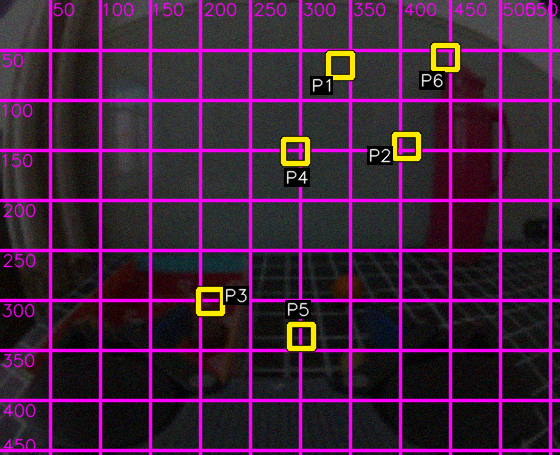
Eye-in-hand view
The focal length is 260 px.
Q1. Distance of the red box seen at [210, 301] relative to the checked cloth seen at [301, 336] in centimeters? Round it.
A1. roughly 13 centimetres

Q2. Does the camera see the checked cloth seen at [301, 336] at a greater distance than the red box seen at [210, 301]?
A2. no

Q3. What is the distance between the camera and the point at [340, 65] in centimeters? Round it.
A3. roughly 41 centimetres

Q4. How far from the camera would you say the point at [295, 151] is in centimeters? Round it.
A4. roughly 47 centimetres

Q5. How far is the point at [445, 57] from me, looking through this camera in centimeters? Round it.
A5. roughly 39 centimetres

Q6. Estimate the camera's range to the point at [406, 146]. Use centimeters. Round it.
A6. roughly 46 centimetres

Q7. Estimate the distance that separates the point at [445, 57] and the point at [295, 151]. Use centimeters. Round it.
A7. roughly 43 centimetres

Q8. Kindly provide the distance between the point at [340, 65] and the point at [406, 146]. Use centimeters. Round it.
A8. roughly 21 centimetres

